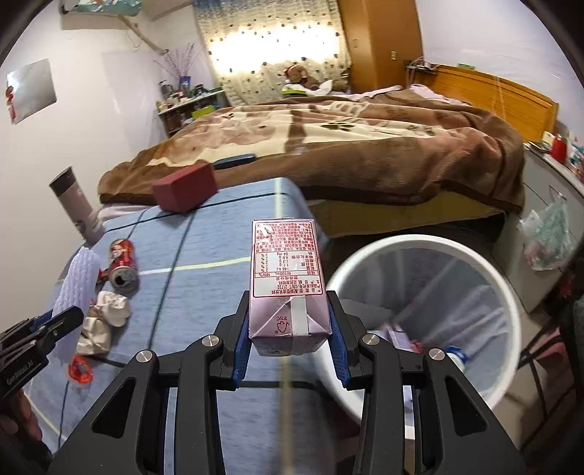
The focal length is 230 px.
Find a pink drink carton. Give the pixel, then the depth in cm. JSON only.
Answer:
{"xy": [287, 278], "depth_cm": 10.5}

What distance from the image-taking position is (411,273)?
0.29 metres

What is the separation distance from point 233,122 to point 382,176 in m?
0.89

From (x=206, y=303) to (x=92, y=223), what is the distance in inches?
16.45

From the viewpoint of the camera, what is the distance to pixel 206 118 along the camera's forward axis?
1353mm

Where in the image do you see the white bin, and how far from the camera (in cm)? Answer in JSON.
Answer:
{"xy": [467, 254], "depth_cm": 21.9}

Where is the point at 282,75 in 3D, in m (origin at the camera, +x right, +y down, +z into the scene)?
(-0.039, -1.849, 1.983)

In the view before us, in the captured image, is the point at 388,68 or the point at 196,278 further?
the point at 388,68

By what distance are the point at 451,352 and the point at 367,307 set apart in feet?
0.48

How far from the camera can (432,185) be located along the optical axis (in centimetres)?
53.7

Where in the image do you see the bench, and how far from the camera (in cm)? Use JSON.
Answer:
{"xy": [219, 249], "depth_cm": 31.0}

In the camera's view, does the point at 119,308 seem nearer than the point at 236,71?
Yes

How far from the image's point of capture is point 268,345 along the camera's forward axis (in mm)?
96

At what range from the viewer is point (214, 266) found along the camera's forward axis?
0.29 m

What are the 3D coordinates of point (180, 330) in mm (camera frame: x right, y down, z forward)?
(-120, 98, 221)

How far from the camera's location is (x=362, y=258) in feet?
0.82

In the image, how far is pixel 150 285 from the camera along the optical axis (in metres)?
0.28

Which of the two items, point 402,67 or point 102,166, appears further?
point 402,67

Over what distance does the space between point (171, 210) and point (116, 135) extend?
5.279 feet

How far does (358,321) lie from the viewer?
8.9 centimetres
